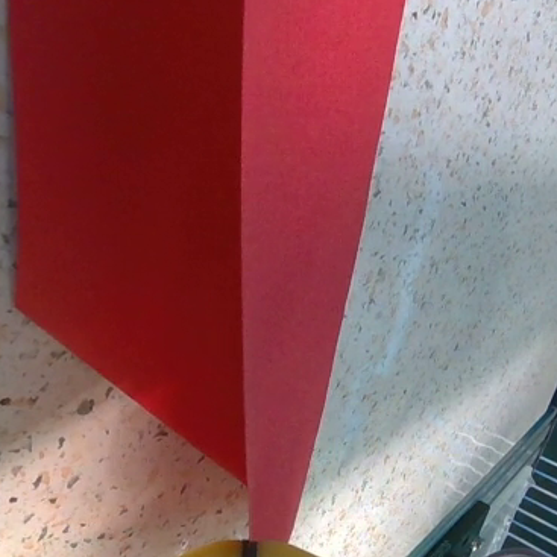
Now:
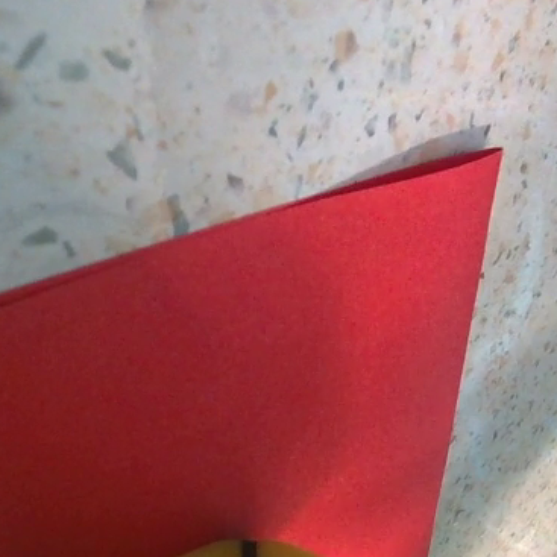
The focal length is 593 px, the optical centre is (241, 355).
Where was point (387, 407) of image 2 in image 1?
[345, 65]
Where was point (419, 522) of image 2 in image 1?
[348, 252]
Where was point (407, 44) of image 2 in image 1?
out of view
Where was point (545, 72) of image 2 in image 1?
out of view
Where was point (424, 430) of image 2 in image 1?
[365, 129]
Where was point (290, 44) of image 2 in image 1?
out of view
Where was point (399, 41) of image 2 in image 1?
out of view
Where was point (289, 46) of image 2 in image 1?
out of view
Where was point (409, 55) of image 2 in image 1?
out of view
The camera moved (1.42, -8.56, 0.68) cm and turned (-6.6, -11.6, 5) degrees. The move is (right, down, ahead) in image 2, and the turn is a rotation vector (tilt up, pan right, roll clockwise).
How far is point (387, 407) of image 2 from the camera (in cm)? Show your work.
Same point in image 1: (345, 65)
Lens distortion: small
Without the rotation = (345, 65) rotated by (6.6, 11.6, -5) degrees = (454, -60)
Disparity in y = -60 - 407 = -467 px
Pixels from centre = -60 - 355 = -415 px
Depth = (focal length * move down - pixels from centre * move ahead) / disparity = (593 * (-8.56) - (-415) * 0.68) / (-467) = (-5076.08 - (-282.2)) / (-467) = -4793.88 / (-467) = 10.3 cm
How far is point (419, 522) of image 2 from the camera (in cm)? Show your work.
Same point in image 1: (348, 252)
Lens distortion: small
Without the rotation = (348, 252) rotated by (6.6, 11.6, -5) degrees = (470, 156)
Disparity in y = 156 - 522 = -366 px
Pixels from centre = 156 - 355 = -199 px
Depth = (focal length * move down - pixels from centre * move ahead) / disparity = (593 * (-8.56) - (-199) * 0.68) / (-366) = (-5076.08 - (-135.32)) / (-366) = -4940.76 / (-366) = 13.5 cm
